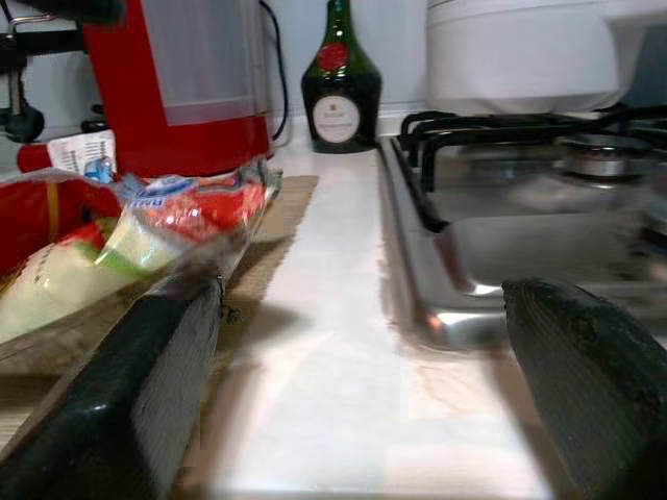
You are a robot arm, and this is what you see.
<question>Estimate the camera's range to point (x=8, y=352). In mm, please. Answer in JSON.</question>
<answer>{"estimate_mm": 100}</answer>
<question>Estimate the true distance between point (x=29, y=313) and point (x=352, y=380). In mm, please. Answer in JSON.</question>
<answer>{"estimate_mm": 82}</answer>
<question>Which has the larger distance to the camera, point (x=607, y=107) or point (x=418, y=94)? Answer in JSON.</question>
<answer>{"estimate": "point (x=418, y=94)"}</answer>
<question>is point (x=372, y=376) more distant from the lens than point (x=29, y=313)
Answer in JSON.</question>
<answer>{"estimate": true}</answer>
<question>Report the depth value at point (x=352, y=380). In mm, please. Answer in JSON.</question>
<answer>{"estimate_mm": 120}</answer>
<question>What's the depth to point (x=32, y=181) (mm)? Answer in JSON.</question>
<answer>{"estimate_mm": 131}</answer>
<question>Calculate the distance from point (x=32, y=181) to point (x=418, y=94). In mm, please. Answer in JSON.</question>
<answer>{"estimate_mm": 511}</answer>
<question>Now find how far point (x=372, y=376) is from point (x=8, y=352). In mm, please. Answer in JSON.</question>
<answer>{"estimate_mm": 92}</answer>
